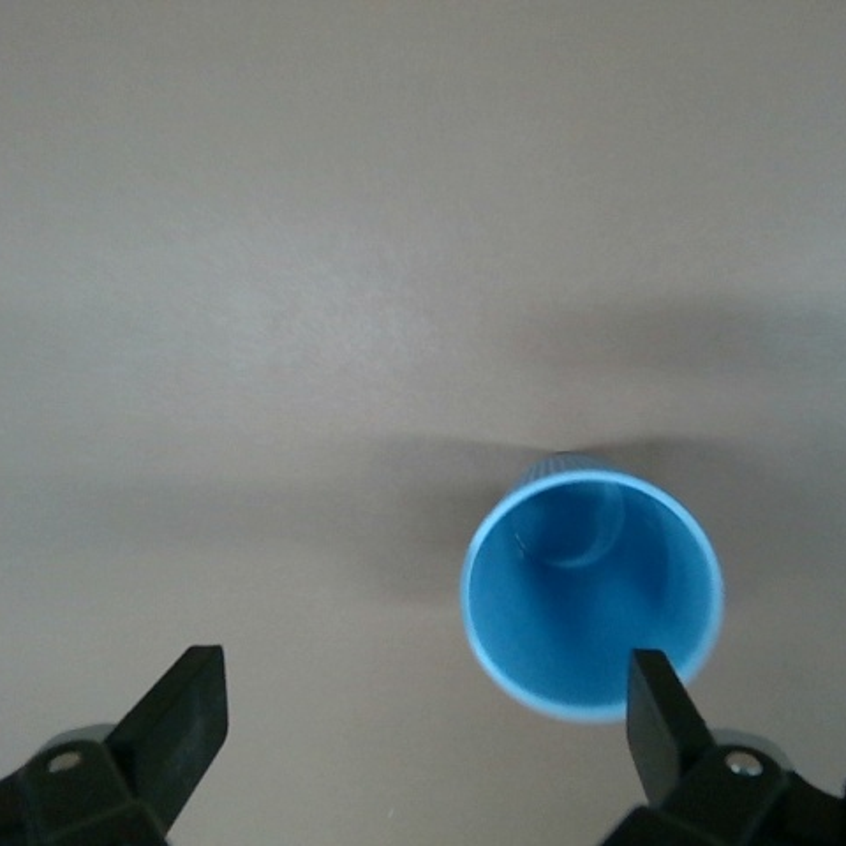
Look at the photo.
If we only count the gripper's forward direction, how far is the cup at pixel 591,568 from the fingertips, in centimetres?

14 centimetres forward.

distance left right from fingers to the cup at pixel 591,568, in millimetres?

65 millimetres to the right or so.

